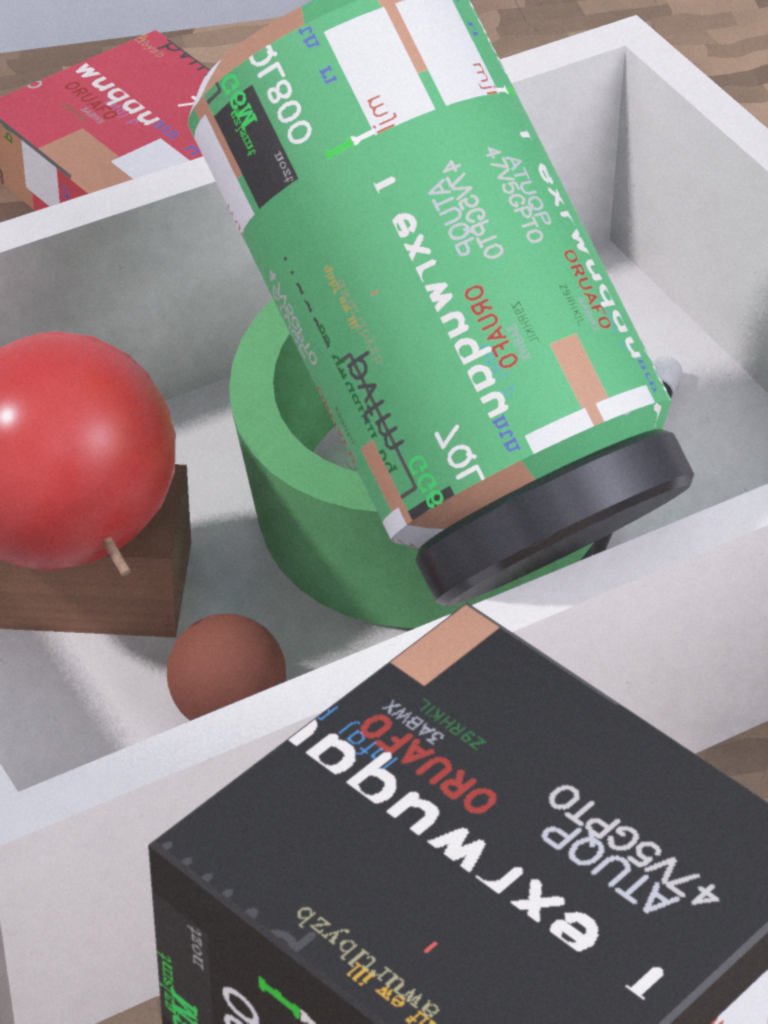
Q: depth from camera for the spot at pixel (116, 340)
I need it in cm. Reply in plain English.
A: The spot at pixel (116, 340) appears at a camera distance of 77.7 centimeters.
Q: Depth-wise, which is further back, the spot at pixel (159, 41) or the spot at pixel (396, 535)? Reply in plain English.
A: Seen from the camera, of the spot at pixel (159, 41) and the spot at pixel (396, 535) the further one is the spot at pixel (159, 41).
Q: How far back is the spot at pixel (220, 281) relative to the jar located at (438, 287), as seen by the camera, in cm? Reply in plain English.
A: Along the optical axis, the spot at pixel (220, 281) lies beyond the jar located at (438, 287) by 15.7 centimeters.
Q: Length of the straight line joining the ball located at (222, 664) and the spot at pixel (24, 389), in cm? Reply in plain English.
A: The 3D distance between the ball located at (222, 664) and the spot at pixel (24, 389) comes to 8.5 centimeters.
Q: What's the depth to the ball located at (222, 664), in cm? Reply in plain English.
A: The image puts the ball located at (222, 664) at a depth of 68.6 centimeters.
